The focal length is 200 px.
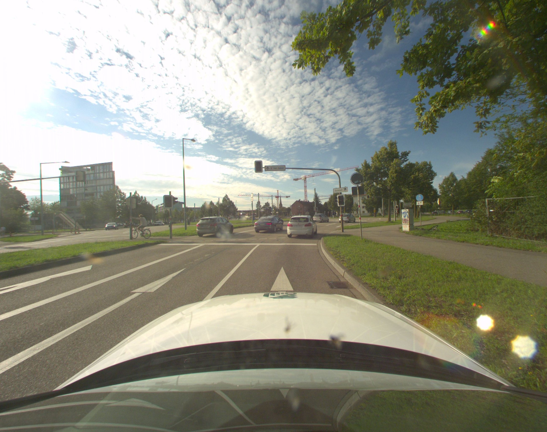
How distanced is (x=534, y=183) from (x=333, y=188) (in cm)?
1095

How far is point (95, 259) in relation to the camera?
7637 mm

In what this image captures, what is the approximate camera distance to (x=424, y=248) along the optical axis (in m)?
7.51

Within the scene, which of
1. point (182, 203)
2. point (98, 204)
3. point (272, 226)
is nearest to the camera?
point (272, 226)

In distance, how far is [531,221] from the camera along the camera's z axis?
26.8ft

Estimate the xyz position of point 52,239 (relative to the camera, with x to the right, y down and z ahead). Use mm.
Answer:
(-23725, 2614, 21565)

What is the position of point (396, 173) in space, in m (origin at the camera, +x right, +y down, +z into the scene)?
(13.07, -4.50, 22.47)

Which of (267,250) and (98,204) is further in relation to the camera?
(98,204)

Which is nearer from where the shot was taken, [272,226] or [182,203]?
[272,226]

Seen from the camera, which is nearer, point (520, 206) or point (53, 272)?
point (53, 272)

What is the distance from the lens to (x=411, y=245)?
847cm

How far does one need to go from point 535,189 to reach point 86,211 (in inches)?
3000

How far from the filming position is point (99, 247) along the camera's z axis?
407 inches

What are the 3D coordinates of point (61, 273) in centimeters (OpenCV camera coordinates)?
(-609, 163, 578)

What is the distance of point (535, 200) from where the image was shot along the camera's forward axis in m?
7.90

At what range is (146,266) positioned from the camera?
648 cm

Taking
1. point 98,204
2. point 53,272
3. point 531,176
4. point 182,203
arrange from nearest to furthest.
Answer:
1. point 53,272
2. point 531,176
3. point 182,203
4. point 98,204

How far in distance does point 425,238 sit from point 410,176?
1549 centimetres

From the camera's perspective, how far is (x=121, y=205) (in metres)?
62.1

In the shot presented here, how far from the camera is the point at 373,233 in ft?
46.9

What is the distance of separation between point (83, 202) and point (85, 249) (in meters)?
61.0

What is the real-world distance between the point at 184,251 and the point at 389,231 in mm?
13663

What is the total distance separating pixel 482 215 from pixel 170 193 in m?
19.2
